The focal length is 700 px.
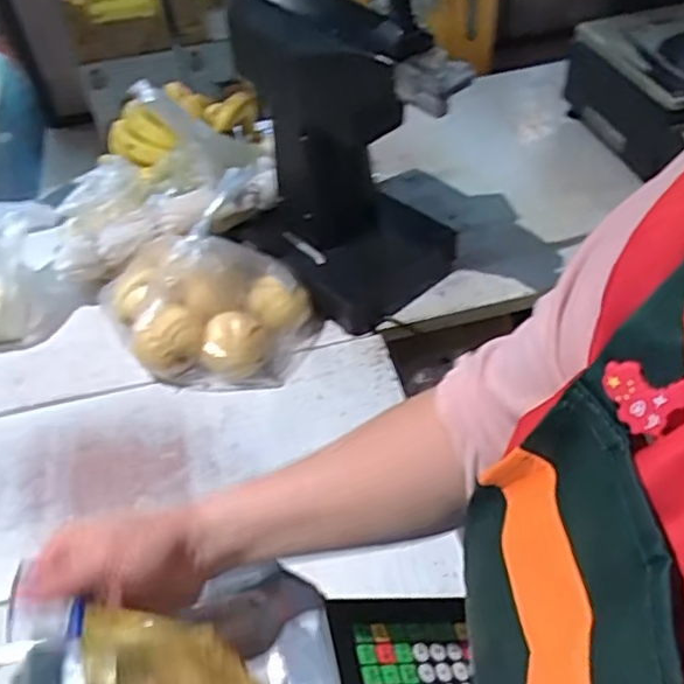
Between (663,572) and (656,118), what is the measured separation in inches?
38.29

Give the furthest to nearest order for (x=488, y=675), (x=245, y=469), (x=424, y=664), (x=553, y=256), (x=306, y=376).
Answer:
(x=553, y=256), (x=306, y=376), (x=245, y=469), (x=424, y=664), (x=488, y=675)

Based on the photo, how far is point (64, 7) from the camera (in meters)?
2.317

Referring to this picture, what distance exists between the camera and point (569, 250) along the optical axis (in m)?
0.988

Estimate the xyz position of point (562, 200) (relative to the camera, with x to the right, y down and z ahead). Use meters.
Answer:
(0.340, -0.218, 1.092)

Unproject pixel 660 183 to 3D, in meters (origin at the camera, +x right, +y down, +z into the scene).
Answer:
(0.154, -0.076, 0.342)

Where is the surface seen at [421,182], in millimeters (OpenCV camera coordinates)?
(130, -258, 1148)

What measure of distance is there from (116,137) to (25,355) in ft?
1.220

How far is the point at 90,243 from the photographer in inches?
38.64

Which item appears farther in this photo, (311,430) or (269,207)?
(269,207)

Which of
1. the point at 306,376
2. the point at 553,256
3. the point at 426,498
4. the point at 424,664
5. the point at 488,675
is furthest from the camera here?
the point at 553,256

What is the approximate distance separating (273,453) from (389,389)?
164 millimetres

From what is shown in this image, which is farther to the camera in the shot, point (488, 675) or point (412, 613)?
point (412, 613)

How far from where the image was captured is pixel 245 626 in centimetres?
53.3

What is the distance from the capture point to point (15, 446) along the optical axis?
843 millimetres

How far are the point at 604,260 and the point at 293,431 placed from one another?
53.5 cm

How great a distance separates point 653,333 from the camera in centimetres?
26.2

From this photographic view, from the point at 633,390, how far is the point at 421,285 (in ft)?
2.332

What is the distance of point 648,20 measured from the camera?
3.592ft

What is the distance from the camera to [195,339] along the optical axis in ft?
2.793

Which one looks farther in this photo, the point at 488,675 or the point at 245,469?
the point at 245,469

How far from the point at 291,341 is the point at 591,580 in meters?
0.664

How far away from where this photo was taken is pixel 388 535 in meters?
0.468
